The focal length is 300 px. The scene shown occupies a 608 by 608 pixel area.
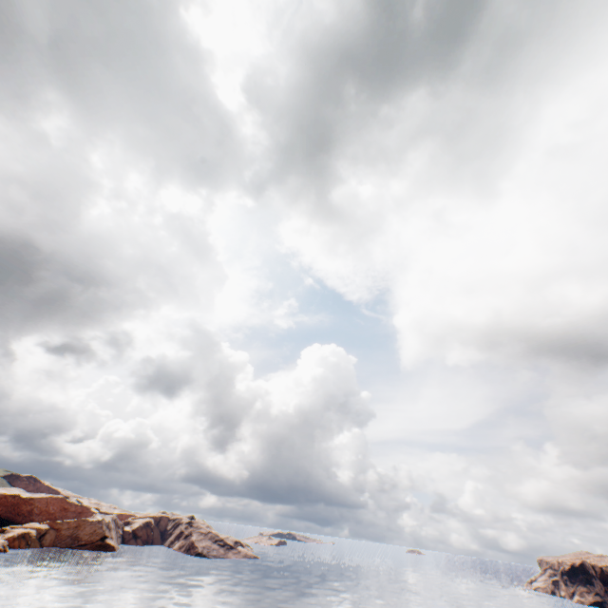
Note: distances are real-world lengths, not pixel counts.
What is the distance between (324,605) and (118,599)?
3950 cm

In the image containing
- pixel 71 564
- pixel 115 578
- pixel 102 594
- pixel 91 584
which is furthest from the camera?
pixel 71 564

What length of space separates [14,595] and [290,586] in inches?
2245

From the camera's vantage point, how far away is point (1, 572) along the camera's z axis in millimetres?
57219

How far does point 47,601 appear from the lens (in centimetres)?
4547

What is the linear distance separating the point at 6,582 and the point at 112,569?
24.3m

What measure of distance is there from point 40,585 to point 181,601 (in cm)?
2427

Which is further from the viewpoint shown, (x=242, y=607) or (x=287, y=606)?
(x=287, y=606)

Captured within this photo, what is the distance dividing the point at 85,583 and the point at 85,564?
802 inches

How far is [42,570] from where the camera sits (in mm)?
62000

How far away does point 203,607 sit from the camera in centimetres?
5203

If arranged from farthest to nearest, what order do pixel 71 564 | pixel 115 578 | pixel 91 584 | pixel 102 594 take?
pixel 71 564 > pixel 115 578 > pixel 91 584 > pixel 102 594

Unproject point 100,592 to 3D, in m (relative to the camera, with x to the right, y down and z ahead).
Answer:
(-35.51, 50.24, 52.97)

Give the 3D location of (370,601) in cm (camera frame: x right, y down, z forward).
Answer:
(1546, 6974, 7119)

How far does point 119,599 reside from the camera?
5034cm

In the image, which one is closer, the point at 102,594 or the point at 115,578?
the point at 102,594

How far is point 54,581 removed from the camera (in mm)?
55469

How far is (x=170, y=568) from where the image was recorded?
3125 inches

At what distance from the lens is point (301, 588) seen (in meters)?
75.8

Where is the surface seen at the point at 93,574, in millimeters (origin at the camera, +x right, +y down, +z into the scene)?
(-44473, 57122, 64250)

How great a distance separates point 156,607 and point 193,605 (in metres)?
6.56

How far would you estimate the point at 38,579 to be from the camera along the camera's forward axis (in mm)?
55875
